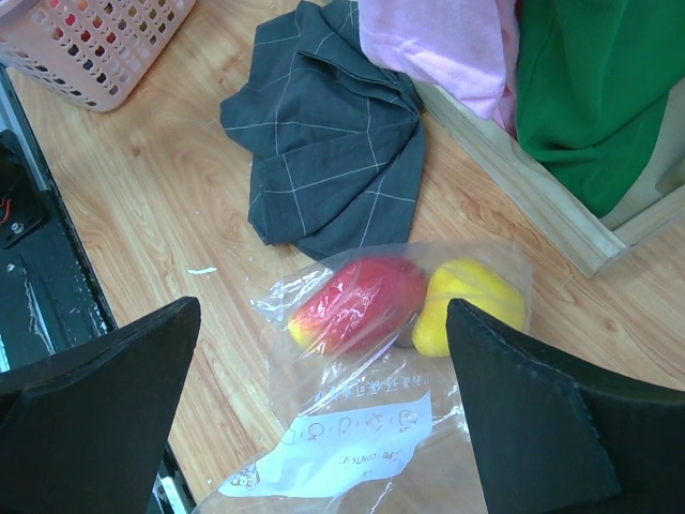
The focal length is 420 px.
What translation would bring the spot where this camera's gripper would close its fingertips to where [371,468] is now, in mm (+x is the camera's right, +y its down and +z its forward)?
(24, 98, 78)

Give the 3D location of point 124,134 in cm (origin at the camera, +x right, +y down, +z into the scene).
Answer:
(-28.5, -15.9, 54.9)

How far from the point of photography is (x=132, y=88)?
0.564 m

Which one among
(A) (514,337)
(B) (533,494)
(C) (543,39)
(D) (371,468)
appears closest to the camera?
(B) (533,494)

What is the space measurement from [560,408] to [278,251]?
37.1 cm

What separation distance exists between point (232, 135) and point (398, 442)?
35.2 cm

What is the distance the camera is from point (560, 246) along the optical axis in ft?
1.173

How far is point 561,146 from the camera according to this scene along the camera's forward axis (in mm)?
325

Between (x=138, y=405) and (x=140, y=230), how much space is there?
16.75 inches

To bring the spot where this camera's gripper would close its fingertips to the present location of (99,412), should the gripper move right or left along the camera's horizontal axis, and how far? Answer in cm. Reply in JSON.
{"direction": "left", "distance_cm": 4.5}

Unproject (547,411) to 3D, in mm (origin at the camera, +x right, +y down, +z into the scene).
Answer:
(40, 30, 79)

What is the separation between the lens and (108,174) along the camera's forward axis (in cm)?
53.1

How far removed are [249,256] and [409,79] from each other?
0.246 m

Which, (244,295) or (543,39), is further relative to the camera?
(244,295)

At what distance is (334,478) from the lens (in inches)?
9.22

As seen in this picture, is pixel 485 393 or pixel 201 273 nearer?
pixel 485 393

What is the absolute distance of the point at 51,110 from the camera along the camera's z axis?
0.608m

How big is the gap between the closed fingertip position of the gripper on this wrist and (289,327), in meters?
0.206

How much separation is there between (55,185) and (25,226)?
0.215 feet

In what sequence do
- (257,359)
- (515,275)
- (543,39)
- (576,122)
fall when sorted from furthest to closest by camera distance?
(257,359)
(515,275)
(576,122)
(543,39)

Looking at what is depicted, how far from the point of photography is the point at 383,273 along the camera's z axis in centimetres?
32.0

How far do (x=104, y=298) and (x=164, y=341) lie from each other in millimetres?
406

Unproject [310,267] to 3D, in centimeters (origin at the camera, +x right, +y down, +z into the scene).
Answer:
(-2.5, 1.1, 36.8)

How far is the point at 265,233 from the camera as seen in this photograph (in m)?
0.401

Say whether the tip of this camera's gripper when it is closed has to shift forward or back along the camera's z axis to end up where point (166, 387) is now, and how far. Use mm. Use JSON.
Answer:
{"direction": "back", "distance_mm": 27}

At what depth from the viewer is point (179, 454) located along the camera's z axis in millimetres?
380

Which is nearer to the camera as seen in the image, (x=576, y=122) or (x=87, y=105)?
(x=576, y=122)
